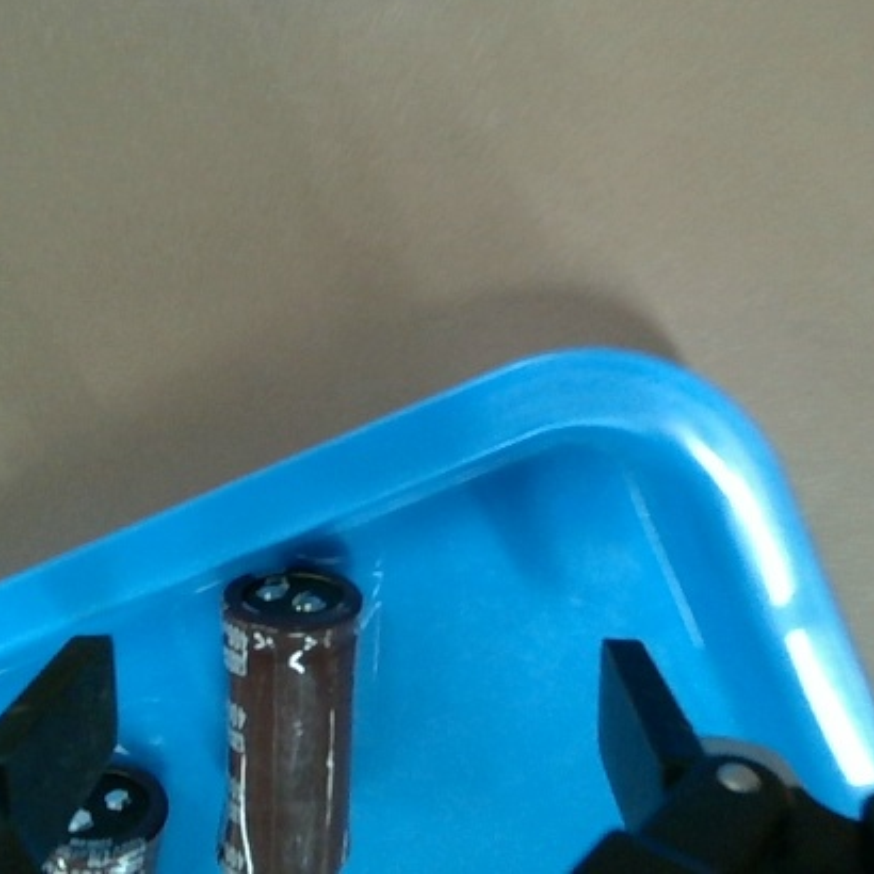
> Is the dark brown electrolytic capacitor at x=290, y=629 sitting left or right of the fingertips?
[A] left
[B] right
[A] left
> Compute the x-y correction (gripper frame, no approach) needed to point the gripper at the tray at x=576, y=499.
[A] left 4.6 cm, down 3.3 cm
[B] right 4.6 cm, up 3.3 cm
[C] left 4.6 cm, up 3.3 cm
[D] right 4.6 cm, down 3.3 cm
[B] right 4.6 cm, up 3.3 cm
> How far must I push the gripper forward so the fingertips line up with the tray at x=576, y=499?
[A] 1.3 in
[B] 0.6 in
[B] 0.6 in
